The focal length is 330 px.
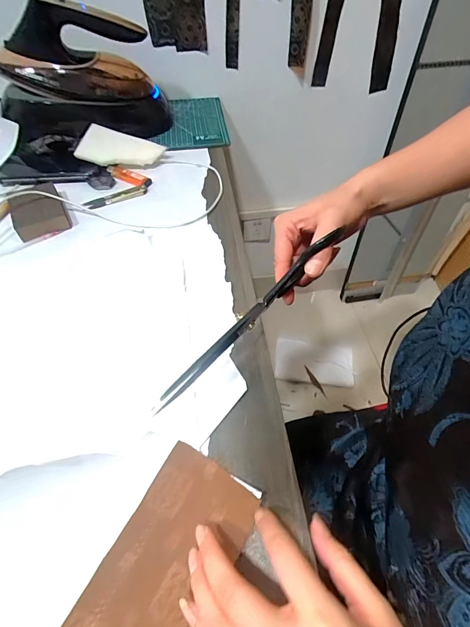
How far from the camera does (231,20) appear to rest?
672mm

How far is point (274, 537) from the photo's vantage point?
0.715 feet

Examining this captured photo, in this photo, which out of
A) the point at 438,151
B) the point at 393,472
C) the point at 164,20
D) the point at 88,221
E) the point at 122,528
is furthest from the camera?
the point at 164,20

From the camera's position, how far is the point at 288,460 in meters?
0.30

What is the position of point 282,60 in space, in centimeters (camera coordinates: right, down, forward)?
(11.4, -61.4, 81.2)

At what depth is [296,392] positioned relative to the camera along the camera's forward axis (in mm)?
1097

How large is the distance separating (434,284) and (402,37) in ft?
3.01

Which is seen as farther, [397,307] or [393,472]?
[397,307]

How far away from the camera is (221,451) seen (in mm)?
304

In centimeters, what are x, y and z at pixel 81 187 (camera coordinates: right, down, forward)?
(-25.9, -21.1, 56.1)

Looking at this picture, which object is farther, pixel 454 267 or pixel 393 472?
pixel 454 267

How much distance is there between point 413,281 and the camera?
52.01 inches

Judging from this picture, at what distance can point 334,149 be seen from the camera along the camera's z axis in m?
0.92

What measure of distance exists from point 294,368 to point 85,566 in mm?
936

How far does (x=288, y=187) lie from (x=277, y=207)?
69 mm

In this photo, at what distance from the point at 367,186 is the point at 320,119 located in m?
0.64

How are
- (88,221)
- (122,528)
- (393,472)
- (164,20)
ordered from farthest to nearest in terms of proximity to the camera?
(164,20)
(88,221)
(122,528)
(393,472)

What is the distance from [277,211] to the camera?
3.415ft

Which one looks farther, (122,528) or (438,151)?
(438,151)

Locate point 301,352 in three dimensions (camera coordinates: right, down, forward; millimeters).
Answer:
(231, 136, 1166)

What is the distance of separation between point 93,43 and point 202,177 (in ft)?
0.95

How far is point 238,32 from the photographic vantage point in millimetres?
679

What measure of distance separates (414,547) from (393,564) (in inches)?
1.24
